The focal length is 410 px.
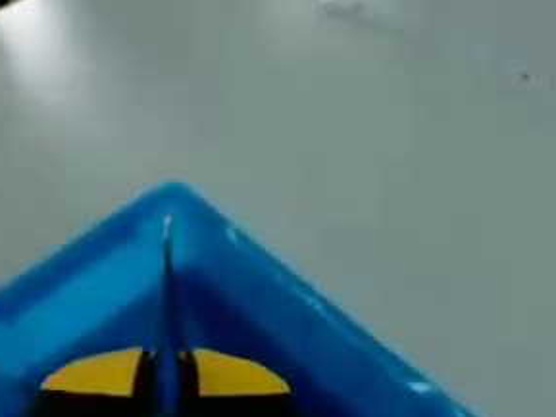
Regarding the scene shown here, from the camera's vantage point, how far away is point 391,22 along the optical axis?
0.387m

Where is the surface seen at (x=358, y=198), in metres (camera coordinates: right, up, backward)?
(0.047, 0.005, -0.236)

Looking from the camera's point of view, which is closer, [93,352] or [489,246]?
[93,352]

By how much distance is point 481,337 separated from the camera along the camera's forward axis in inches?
7.02

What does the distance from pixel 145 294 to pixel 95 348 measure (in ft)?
0.118

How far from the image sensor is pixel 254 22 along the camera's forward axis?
38.7 centimetres

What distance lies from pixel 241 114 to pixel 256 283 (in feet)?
0.536

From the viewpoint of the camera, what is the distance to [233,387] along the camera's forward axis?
0.288 feet

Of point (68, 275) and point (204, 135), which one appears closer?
point (68, 275)

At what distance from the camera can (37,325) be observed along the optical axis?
148 millimetres

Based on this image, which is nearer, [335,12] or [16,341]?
[16,341]

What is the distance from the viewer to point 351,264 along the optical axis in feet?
0.682

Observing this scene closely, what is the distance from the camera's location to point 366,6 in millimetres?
411

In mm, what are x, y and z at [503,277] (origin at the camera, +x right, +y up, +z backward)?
(126, -41, -199)

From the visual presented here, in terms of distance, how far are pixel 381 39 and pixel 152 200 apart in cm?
29.4

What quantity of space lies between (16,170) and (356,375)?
0.260 meters

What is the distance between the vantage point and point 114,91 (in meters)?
0.313

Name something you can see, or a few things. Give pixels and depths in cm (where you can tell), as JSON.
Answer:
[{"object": "container", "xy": [329, 362], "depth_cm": 14.5}, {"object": "tweezers", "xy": [166, 256]}]
